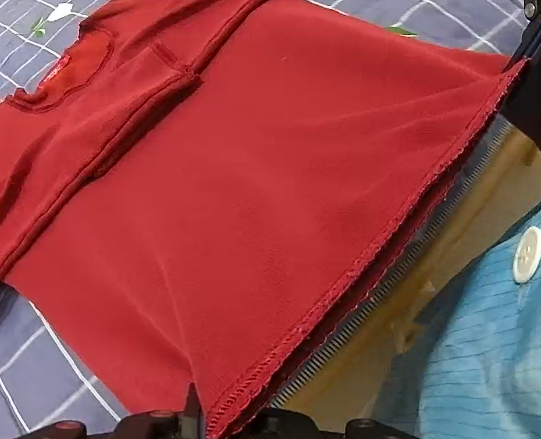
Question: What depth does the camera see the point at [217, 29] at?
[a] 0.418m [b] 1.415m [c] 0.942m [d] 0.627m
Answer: [a] 0.418m

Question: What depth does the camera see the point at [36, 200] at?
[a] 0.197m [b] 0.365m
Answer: [b] 0.365m

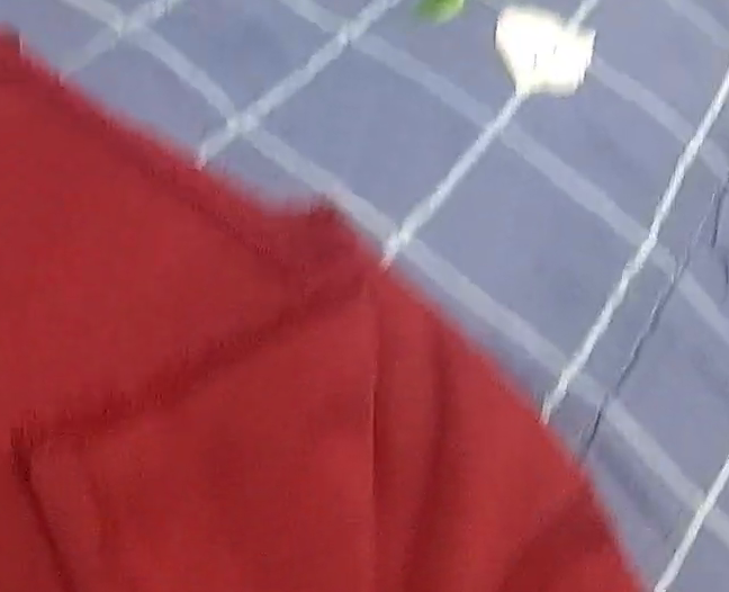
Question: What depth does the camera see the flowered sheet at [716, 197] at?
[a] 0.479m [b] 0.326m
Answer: [b] 0.326m

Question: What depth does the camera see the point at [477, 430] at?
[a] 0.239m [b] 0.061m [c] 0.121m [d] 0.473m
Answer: [a] 0.239m

